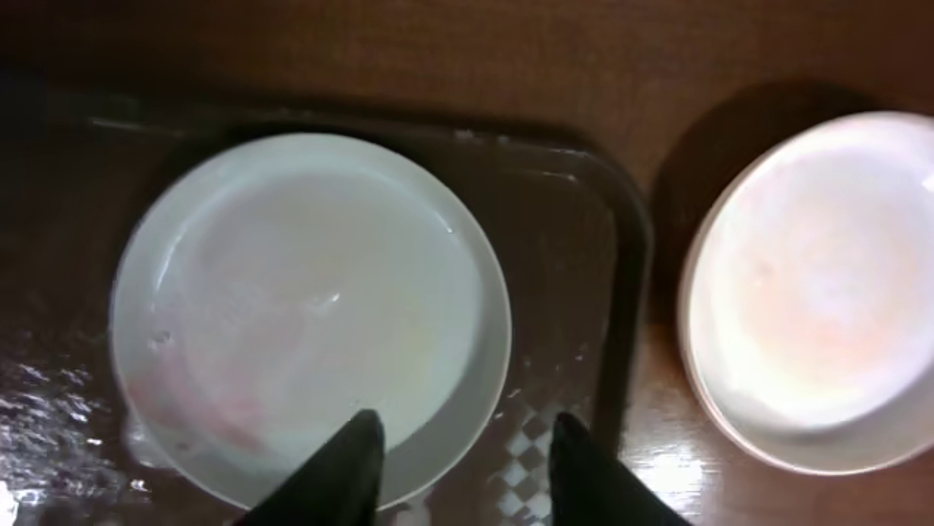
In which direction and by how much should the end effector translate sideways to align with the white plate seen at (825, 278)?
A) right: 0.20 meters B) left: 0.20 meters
A
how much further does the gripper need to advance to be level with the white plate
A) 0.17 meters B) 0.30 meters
A
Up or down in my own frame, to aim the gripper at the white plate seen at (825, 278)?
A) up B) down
B
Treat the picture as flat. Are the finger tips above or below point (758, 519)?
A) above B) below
A
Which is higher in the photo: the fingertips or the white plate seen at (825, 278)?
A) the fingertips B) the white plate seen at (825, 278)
B
